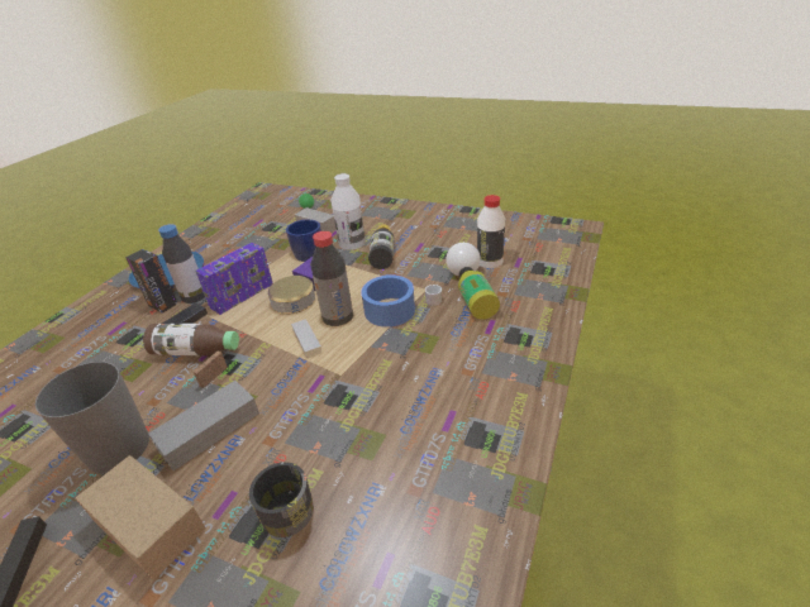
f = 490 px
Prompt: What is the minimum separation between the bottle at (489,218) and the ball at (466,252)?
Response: 12 millimeters

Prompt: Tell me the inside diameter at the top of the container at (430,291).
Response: 29 millimeters

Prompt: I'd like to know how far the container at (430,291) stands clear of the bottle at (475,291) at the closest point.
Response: 32 millimeters

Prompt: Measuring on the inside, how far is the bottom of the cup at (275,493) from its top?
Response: 51 millimeters

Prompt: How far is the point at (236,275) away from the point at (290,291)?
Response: 110 millimeters

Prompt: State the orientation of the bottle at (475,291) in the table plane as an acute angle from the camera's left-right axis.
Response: 78°

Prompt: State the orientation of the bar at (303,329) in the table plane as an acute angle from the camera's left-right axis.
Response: 64°

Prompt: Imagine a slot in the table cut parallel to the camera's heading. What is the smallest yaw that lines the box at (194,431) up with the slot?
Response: 48°

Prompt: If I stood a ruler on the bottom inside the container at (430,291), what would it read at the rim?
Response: 22 millimeters

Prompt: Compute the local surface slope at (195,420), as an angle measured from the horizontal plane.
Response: 0°

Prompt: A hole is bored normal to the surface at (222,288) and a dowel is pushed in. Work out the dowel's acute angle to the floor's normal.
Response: 90°

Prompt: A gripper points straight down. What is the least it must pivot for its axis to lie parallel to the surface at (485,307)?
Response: 0°

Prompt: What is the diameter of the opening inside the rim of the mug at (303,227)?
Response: 64 millimeters

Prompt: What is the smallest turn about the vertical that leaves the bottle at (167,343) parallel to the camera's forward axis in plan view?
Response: 81°

